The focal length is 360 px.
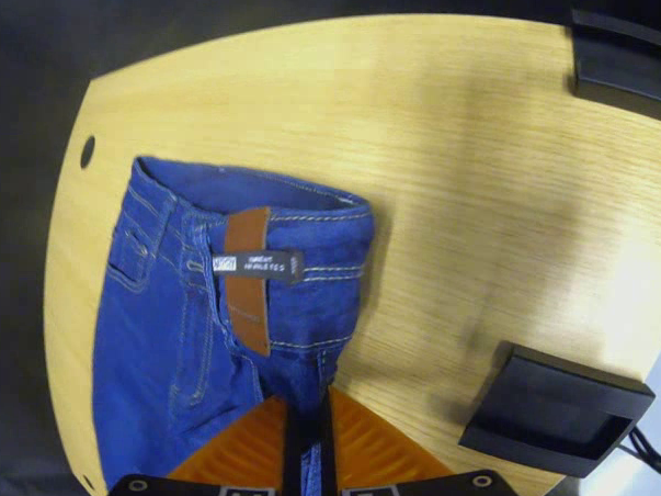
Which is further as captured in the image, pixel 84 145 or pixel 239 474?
pixel 84 145

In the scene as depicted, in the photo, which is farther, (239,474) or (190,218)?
(190,218)

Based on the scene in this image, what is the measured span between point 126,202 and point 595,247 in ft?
1.193

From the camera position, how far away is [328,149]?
195mm

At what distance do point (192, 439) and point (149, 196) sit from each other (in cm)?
23.2

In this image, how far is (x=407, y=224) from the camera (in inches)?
6.64

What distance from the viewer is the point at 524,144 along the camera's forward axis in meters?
0.140

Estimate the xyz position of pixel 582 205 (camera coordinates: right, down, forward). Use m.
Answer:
(0.113, -0.021, 0.126)

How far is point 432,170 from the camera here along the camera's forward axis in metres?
0.163

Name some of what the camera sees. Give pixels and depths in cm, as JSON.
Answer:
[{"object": "waist", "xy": [255, 221], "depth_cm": 14.9}]

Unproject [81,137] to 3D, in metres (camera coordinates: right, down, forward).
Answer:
(-0.373, -0.191, 0.407)

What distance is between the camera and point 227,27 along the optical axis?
512 mm

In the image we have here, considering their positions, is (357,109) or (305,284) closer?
(305,284)

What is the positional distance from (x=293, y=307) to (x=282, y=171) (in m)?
0.109

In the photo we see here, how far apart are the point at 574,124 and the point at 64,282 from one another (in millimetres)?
581

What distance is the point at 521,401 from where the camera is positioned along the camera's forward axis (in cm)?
12.1

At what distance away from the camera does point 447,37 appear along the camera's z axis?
0.158 metres

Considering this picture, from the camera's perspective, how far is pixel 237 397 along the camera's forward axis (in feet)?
0.629
